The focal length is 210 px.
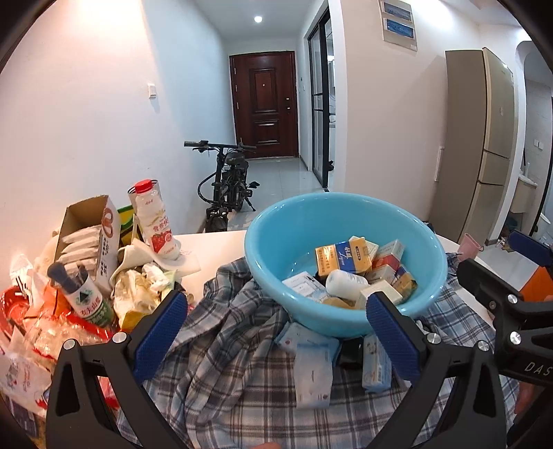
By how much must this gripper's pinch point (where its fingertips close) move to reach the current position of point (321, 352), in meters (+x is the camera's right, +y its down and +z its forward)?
(0.056, 0.112, 0.092)

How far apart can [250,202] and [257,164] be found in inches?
61.06

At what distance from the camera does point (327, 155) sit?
243.4cm

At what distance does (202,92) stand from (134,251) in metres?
2.121

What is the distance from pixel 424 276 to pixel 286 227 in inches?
9.90

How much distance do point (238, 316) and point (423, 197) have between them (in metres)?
1.980

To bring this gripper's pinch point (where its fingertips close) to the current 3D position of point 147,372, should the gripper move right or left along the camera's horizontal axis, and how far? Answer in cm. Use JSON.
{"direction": "left", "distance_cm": 5.0}

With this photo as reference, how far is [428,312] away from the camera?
0.282m

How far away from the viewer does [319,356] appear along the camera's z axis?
0.723 feet

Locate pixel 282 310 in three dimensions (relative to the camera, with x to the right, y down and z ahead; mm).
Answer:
(11, 126, 321)

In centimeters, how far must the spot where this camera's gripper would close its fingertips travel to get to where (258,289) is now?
21.7

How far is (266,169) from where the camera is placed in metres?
3.468

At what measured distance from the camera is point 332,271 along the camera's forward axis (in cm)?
30.2

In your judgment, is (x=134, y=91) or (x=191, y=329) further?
(x=134, y=91)

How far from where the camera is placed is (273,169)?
11.336 feet

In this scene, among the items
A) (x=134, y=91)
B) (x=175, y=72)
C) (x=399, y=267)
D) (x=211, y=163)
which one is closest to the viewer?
(x=399, y=267)

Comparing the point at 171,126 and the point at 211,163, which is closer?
the point at 171,126

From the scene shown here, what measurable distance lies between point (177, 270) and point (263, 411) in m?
0.312

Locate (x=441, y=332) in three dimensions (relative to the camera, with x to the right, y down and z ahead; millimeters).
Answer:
(266, 163, 232)

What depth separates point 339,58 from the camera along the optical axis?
113.2 cm

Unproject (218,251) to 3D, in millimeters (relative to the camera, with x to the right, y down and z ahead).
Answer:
(-132, 49, 481)

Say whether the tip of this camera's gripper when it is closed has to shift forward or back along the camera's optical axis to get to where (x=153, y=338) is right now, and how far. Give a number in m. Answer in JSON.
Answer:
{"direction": "back", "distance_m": 0.062}

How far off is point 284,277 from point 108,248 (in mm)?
371

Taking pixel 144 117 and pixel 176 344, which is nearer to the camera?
pixel 176 344

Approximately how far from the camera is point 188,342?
251 millimetres

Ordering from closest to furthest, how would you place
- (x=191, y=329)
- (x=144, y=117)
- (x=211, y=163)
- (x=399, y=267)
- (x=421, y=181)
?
(x=191, y=329) → (x=399, y=267) → (x=144, y=117) → (x=421, y=181) → (x=211, y=163)

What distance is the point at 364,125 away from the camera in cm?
129.9
